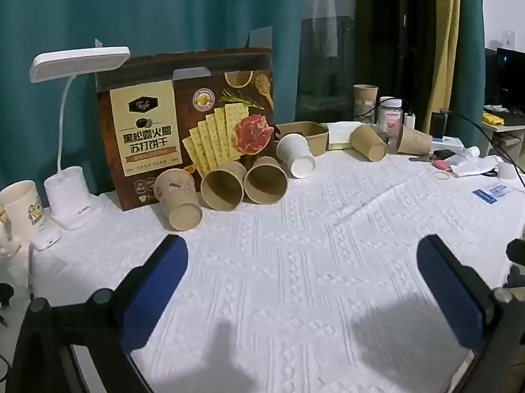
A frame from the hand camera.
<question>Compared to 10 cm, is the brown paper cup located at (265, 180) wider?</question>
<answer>no</answer>
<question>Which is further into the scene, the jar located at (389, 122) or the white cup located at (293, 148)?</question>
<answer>the jar</answer>
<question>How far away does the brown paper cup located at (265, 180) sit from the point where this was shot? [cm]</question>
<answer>approx. 50.1 cm</answer>
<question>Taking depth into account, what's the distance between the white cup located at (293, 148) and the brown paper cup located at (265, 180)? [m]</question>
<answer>approx. 0.103 m</answer>
